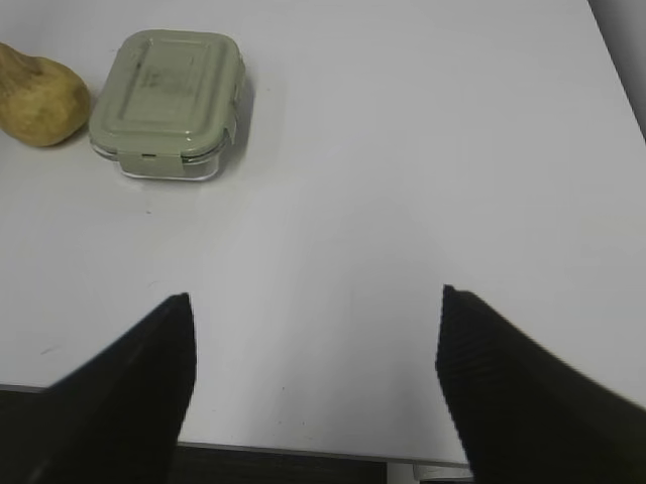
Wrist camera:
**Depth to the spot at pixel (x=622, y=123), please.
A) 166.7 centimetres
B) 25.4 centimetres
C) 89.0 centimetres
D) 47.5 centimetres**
D

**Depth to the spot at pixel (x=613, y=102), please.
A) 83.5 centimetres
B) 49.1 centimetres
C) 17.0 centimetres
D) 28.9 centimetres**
B

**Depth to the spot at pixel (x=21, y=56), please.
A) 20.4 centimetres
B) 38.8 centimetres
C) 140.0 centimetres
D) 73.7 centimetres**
B

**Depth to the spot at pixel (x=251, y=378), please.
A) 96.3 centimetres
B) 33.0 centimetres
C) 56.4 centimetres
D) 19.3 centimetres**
B

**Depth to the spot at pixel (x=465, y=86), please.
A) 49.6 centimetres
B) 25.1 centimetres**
A

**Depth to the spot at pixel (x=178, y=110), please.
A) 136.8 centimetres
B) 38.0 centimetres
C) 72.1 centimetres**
B

